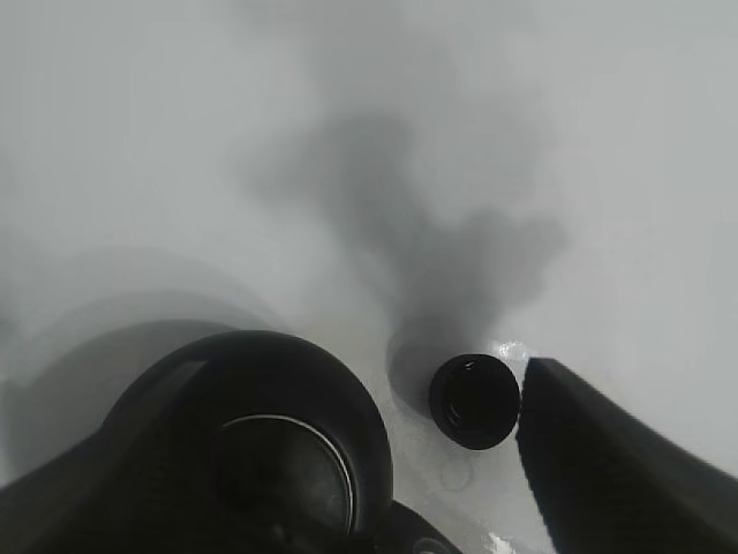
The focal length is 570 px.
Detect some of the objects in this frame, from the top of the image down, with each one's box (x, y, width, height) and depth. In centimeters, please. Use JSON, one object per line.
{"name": "black round object", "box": [107, 331, 285, 220], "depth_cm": 23.7}
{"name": "black round object", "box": [429, 354, 91, 96], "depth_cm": 32.7}

